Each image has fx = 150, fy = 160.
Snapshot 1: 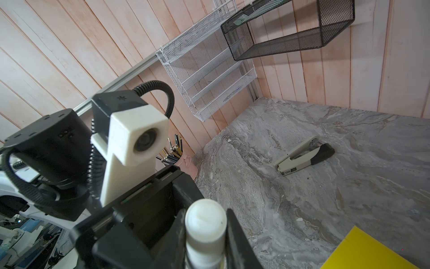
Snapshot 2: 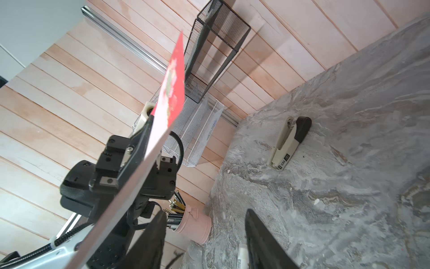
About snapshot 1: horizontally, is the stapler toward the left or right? right
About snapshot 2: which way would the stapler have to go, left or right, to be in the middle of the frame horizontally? left
